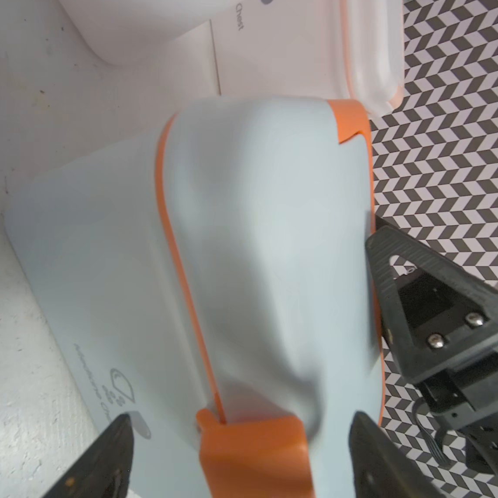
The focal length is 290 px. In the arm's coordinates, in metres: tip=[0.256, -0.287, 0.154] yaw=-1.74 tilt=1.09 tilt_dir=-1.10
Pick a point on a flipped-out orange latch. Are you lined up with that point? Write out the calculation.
Flipped-out orange latch: pixel (252, 455)
Going straight down, the gripper lands at: (224, 418)
Gap right in the picture ≈ -0.004 m
Gap up in the picture ≈ -0.005 m
Picture right, in the arm's axes = (cos(yaw), sin(yaw)) = (cos(-1.74), sin(-1.74)) = (-0.168, -0.986)
Picture up, in the arm's axes = (-sin(yaw), cos(yaw)) = (0.986, -0.168)
Move = gap right × picture right + gap up × picture up = -0.004 × (-0.168, -0.986) + (-0.005) × (0.986, -0.168) = (-0.004, 0.005) m
New position = tip + move = (0.256, -0.287) + (-0.004, 0.005) = (0.252, -0.282) m
Distance to move = √((-0.004)² + 0.005²) = 0.006 m
Lined up (within 0.02 m)? 0.006 < 0.02, so yes
